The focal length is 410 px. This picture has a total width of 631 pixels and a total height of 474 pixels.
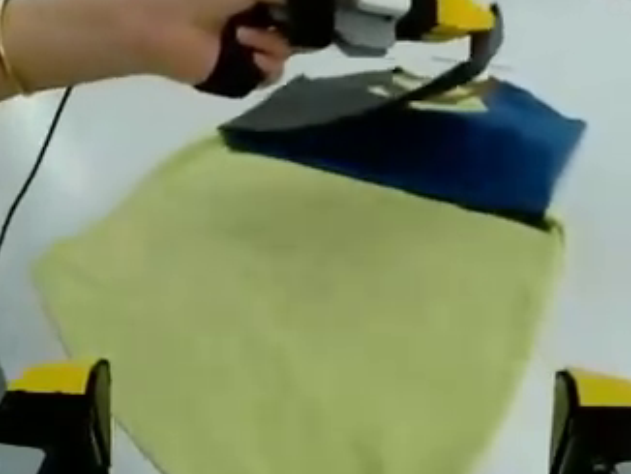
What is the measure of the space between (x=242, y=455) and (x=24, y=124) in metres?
0.865

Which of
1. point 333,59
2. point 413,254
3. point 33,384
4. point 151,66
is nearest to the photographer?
point 33,384

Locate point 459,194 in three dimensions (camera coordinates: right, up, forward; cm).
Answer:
(10.0, 2.8, 27.2)

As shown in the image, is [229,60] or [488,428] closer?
[488,428]

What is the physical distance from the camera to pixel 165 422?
200 millimetres

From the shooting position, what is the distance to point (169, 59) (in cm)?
18.6

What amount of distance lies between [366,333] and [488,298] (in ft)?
0.222

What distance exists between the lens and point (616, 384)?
84mm

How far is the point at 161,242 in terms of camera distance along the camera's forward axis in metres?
0.306

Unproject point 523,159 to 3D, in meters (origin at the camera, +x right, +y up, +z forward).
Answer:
(0.160, 0.055, 0.283)

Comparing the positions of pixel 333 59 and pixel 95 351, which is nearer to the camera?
pixel 95 351

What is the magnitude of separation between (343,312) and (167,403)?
112 millimetres

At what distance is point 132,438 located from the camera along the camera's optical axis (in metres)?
0.196

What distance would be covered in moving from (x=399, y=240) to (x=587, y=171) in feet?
0.520

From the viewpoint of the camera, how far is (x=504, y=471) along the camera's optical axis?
5.71 inches

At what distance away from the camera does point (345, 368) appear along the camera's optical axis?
202 mm

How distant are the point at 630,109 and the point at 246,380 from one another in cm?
40.4

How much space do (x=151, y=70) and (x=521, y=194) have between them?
24.3 centimetres

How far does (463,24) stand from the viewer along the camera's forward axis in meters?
0.200

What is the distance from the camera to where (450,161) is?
0.992ft

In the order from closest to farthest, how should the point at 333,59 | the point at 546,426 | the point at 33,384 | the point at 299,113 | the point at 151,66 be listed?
the point at 33,384
the point at 546,426
the point at 151,66
the point at 299,113
the point at 333,59

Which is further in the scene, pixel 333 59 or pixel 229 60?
pixel 333 59

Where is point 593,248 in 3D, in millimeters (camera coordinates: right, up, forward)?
(165, -13, 206)
